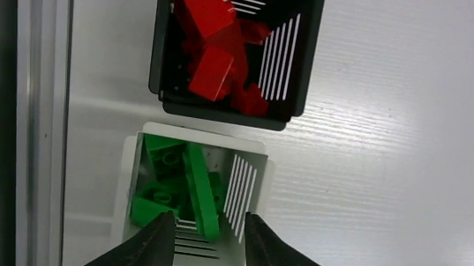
Prompt: is the robot's hand on the left or right of the white container at (252, 200) in this shot?
Response: Left

Prompt: In this photo, which way must the metal rail at (43, 124) travel vertically to reach the white container at (252, 200): up or down?
Response: Down

Prompt: As the image shows it, is the metal rail at (43, 124) left or right of the white container at (252, 200)?
Response: Left

Prompt: For the metal rail at (43, 124) to end up at the black container at (288, 54), does it shift right or left?
Response: Right

